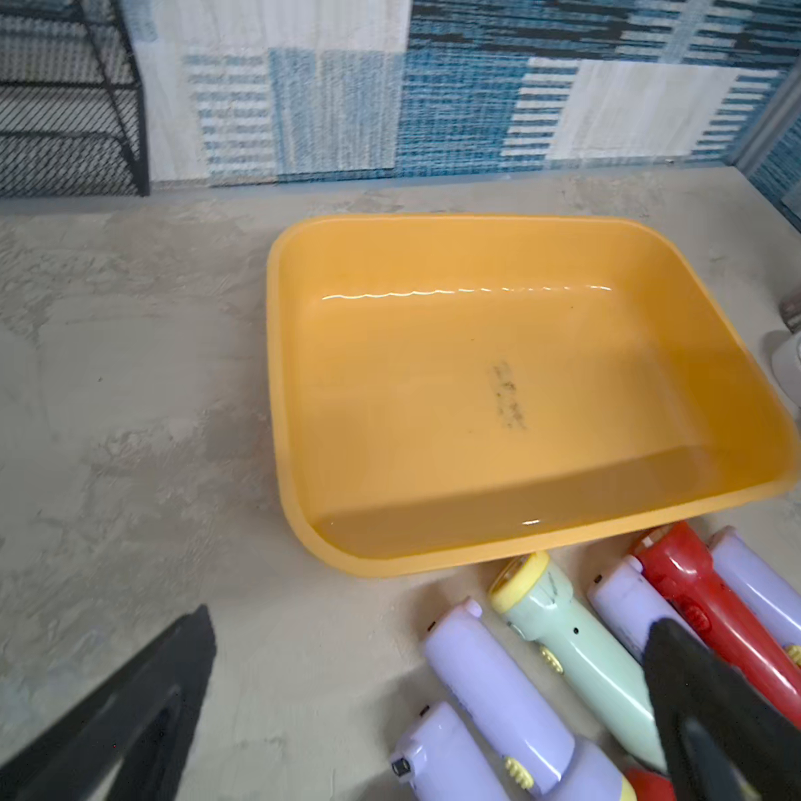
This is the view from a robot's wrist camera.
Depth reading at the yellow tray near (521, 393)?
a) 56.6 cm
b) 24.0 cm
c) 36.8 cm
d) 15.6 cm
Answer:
c
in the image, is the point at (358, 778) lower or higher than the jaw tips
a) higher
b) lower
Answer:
b
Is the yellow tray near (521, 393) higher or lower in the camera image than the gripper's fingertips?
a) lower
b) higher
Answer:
b
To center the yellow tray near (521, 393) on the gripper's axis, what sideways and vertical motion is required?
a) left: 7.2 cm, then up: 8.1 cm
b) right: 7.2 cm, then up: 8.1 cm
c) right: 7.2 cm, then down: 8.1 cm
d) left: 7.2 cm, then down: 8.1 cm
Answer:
c
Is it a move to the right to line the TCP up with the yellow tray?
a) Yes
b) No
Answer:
a
